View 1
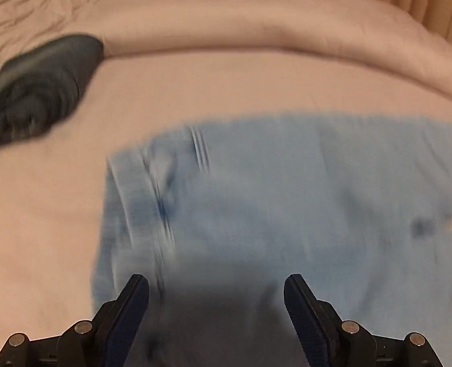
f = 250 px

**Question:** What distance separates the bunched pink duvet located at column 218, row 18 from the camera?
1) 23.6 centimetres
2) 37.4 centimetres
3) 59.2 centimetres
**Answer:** 2

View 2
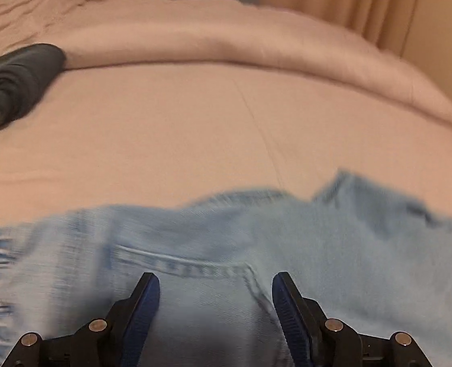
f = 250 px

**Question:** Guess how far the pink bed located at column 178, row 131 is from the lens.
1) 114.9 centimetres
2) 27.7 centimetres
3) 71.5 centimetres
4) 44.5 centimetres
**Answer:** 2

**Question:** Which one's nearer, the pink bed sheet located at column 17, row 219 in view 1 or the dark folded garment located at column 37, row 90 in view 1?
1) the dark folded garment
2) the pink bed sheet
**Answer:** 2

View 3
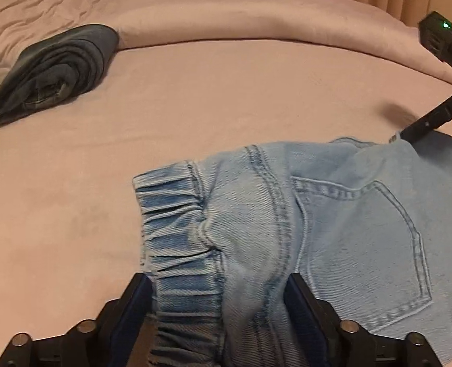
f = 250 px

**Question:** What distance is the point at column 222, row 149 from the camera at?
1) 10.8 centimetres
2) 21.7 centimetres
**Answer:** 2

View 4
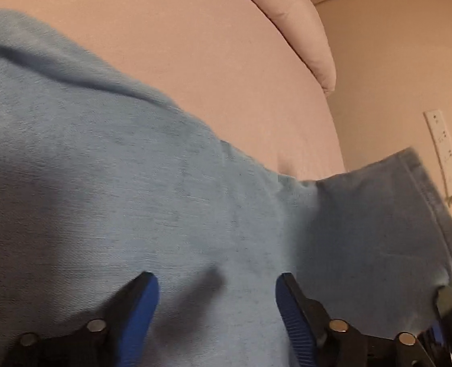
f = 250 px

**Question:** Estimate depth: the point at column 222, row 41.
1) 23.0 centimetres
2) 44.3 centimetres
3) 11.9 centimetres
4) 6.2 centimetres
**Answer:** 1

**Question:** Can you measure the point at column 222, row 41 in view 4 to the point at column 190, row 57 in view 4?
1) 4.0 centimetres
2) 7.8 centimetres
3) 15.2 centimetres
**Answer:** 2

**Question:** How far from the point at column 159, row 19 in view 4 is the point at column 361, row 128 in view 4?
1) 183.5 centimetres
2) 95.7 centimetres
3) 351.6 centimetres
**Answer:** 2

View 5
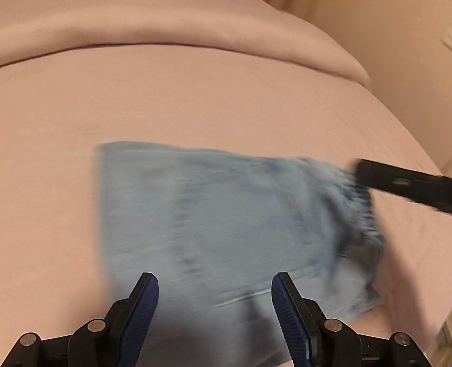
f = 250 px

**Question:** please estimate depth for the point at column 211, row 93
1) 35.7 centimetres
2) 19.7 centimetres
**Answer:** 1

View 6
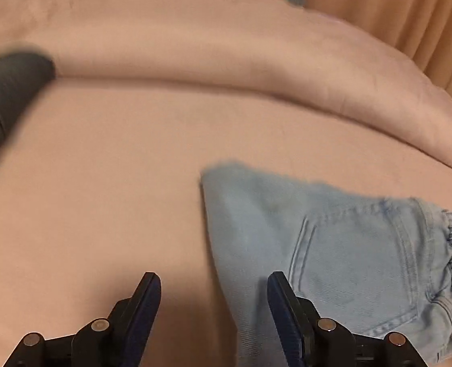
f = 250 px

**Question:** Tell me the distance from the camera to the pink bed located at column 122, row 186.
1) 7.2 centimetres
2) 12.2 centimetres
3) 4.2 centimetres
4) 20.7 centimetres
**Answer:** 4

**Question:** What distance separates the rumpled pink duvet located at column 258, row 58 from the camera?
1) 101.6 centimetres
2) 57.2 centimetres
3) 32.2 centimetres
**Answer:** 3

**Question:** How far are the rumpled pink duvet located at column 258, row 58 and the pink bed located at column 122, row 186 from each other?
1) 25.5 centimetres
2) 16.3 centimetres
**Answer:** 1

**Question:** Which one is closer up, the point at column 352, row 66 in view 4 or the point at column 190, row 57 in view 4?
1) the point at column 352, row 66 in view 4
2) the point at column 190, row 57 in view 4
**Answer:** 2

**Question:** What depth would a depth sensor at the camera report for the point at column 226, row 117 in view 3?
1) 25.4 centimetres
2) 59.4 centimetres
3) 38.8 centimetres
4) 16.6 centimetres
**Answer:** 1

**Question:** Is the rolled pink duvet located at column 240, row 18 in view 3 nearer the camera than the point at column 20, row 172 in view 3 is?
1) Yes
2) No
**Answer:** 2

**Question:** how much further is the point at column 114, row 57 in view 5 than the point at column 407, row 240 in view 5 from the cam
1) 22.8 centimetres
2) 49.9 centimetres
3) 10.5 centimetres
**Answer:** 3

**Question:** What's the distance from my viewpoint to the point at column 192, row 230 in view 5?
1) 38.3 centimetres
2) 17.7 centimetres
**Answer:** 2

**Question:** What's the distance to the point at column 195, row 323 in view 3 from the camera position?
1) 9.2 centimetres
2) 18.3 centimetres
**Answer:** 1

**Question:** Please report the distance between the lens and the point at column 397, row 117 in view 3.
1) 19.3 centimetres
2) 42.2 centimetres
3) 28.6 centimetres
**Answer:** 3

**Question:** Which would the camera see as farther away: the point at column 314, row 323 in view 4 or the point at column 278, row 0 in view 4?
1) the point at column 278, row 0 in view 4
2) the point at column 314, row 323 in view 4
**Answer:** 1

